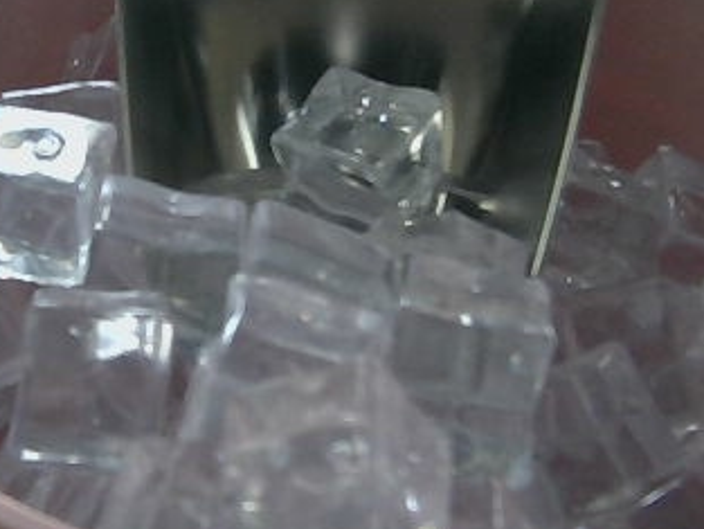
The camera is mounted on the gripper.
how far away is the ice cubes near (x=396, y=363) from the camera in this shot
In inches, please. Roughly 6.4 in
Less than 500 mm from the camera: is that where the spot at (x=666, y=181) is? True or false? True
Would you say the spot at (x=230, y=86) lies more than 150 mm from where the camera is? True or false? True
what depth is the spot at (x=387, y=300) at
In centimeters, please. Roughly 16.8 cm
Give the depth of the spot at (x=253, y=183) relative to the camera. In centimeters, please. Roughly 21.6 cm
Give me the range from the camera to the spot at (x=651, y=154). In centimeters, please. Roughly 23.9 cm
